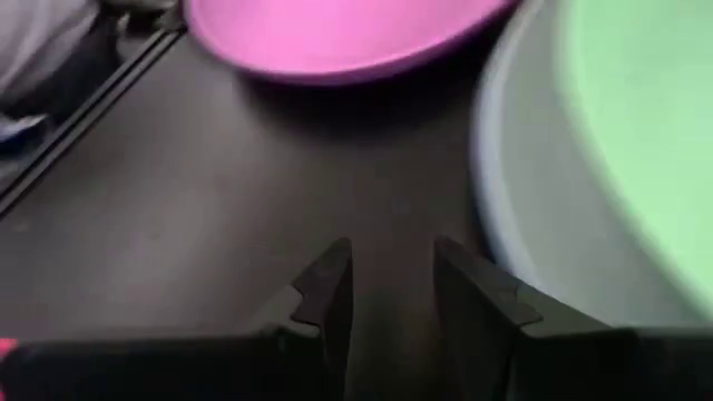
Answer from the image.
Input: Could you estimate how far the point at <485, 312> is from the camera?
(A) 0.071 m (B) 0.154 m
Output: (A) 0.071 m
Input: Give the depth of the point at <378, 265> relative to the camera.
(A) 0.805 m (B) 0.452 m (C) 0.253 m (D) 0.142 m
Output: (D) 0.142 m
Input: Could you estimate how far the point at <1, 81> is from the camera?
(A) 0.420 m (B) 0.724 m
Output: (A) 0.420 m
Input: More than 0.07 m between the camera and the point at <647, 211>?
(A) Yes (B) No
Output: (A) Yes
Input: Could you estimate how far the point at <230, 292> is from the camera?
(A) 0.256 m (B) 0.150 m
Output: (B) 0.150 m
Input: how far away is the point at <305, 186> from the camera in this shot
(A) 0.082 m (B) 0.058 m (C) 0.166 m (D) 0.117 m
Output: (C) 0.166 m
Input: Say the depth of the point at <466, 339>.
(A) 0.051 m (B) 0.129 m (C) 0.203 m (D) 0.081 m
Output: (D) 0.081 m
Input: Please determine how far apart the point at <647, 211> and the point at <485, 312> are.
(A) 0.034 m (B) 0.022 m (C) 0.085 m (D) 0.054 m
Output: (C) 0.085 m
